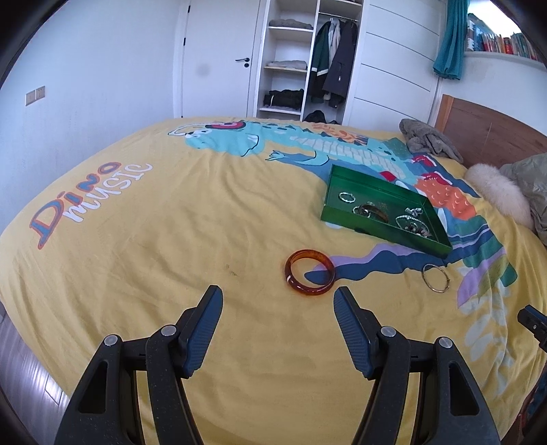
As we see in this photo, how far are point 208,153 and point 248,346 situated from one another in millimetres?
532

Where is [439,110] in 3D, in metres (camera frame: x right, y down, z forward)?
(1.200, -0.916, 1.011)

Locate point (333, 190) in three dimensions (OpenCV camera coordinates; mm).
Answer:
(132, -102, 482)

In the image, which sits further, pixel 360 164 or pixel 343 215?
pixel 360 164

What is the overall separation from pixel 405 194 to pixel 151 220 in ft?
2.03

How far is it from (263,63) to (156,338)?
1.82m

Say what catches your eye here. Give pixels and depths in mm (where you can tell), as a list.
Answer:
- amber bangle [309, 272]
- green tray [352, 226]: 379 mm
- thin gold bangle [436, 278]
- wooden headboard [492, 132]
- open wardrobe [304, 58]: 1528 mm

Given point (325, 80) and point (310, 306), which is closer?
point (310, 306)

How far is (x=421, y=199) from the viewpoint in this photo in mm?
498

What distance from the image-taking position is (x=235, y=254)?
30.6 centimetres

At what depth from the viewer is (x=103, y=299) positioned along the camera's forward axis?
198 mm

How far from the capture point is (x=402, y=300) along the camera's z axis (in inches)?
10.69

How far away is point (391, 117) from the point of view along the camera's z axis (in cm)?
133.5

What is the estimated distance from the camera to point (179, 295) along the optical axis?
9.33 inches

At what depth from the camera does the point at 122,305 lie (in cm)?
20.2

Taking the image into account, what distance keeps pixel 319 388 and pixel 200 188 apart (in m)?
0.42

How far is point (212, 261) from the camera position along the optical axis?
0.29 meters

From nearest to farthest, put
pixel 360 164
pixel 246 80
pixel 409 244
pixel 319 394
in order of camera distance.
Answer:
pixel 319 394 → pixel 409 244 → pixel 360 164 → pixel 246 80
